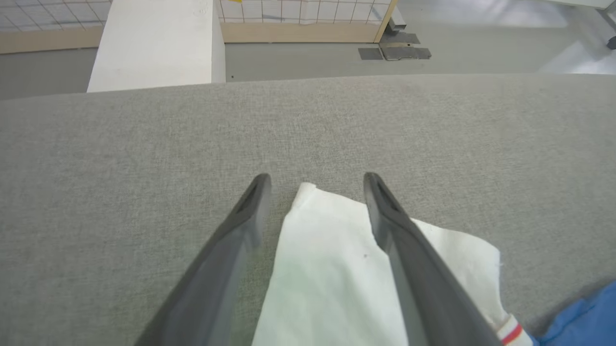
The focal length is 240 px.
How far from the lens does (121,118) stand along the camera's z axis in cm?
16.6

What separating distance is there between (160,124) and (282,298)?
14.3 cm

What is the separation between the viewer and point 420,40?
0.794m

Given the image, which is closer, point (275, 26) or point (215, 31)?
point (215, 31)

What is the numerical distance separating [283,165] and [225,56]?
62.0 centimetres

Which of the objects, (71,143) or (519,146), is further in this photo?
(519,146)

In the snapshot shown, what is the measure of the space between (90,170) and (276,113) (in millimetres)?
128

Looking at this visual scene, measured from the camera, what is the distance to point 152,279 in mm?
122

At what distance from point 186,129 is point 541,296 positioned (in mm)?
263

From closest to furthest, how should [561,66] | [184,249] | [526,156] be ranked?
[184,249] < [526,156] < [561,66]

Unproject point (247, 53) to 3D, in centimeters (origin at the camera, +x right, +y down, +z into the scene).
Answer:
(-16.9, -32.2, 67.1)

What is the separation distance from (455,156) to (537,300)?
0.107 meters

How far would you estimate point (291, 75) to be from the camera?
0.664 metres

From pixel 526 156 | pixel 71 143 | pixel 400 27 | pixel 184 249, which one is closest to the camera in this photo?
pixel 184 249

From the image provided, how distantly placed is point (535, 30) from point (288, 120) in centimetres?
135.4

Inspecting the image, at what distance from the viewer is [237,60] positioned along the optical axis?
0.659 metres

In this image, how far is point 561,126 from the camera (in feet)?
0.712

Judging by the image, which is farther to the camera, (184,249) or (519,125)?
(519,125)

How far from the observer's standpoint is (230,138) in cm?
16.6

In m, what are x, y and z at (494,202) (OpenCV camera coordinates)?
(0.136, 0.028, 0.166)

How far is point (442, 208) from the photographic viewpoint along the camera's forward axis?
15.9cm

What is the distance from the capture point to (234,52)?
665 mm

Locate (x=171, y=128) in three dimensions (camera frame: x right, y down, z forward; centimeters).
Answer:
(-9.6, -2.6, 16.6)
